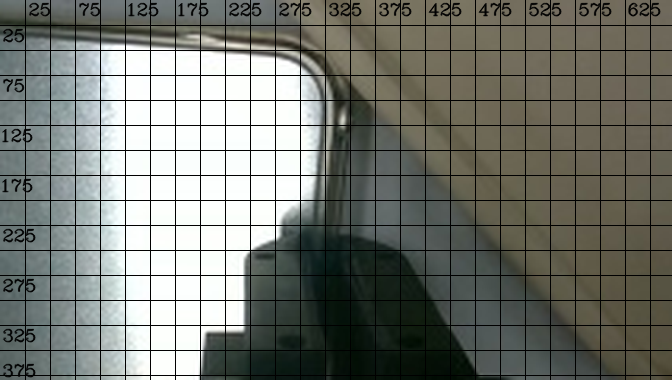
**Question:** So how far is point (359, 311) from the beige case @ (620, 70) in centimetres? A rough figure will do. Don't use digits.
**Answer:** five centimetres

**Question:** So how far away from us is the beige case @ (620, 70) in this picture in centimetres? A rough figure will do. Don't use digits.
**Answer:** ten centimetres

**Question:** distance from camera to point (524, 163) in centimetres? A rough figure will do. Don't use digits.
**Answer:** ten centimetres

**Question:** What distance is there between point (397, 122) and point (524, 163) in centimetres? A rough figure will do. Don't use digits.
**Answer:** two centimetres

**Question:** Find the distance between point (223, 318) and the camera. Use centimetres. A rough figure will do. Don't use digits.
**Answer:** ten centimetres

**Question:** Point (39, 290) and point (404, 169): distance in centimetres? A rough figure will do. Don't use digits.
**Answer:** seven centimetres

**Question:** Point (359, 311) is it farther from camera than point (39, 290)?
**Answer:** no

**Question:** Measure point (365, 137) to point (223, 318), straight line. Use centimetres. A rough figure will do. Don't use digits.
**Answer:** three centimetres

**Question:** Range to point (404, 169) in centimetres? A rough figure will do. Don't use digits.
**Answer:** ten centimetres

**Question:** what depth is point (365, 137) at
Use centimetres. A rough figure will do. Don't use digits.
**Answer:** ten centimetres

